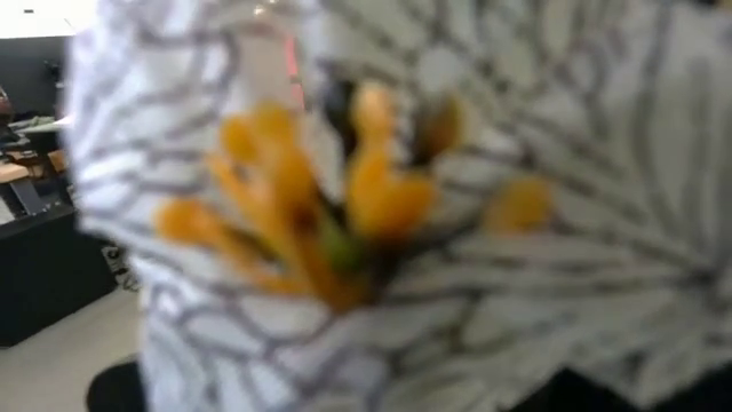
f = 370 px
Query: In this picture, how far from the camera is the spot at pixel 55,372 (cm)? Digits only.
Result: 173.9
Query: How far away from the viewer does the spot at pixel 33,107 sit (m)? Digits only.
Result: 2.377
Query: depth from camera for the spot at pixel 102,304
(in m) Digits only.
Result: 2.190
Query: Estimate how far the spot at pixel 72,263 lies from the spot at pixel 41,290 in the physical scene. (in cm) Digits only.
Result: 18.5
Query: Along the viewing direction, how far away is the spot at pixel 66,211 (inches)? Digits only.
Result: 82.7
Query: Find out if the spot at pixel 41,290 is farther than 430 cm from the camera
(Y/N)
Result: N.
